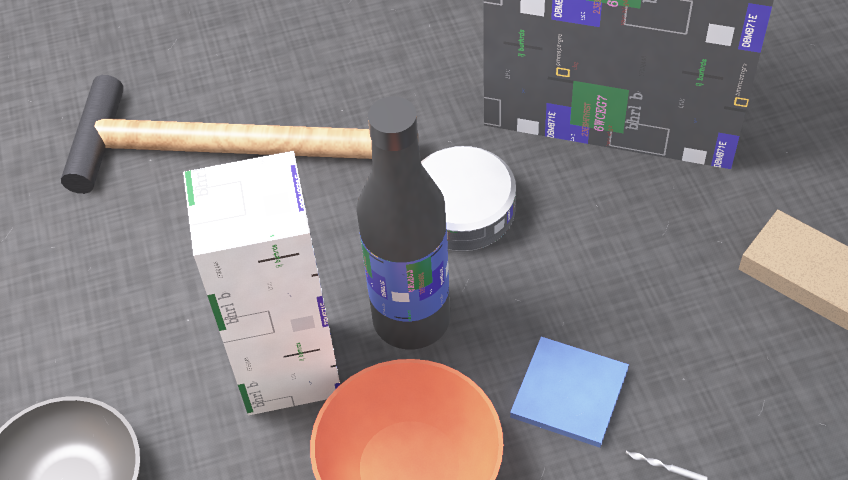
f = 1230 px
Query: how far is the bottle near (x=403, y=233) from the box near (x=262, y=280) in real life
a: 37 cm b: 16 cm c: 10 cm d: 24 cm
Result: c: 10 cm
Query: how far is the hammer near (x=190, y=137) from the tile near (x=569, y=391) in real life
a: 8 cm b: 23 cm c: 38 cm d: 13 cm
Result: c: 38 cm
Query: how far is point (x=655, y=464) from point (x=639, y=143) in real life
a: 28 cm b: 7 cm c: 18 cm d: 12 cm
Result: a: 28 cm
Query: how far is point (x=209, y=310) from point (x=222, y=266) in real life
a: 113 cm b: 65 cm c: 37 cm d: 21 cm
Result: d: 21 cm
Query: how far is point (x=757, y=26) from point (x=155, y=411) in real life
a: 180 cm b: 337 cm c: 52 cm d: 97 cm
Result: c: 52 cm
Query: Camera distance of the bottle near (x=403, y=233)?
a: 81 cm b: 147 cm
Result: a: 81 cm
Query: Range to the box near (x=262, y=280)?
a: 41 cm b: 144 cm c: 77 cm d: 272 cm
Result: c: 77 cm
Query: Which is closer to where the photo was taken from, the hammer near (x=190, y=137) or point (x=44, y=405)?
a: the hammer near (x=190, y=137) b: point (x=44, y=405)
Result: b: point (x=44, y=405)
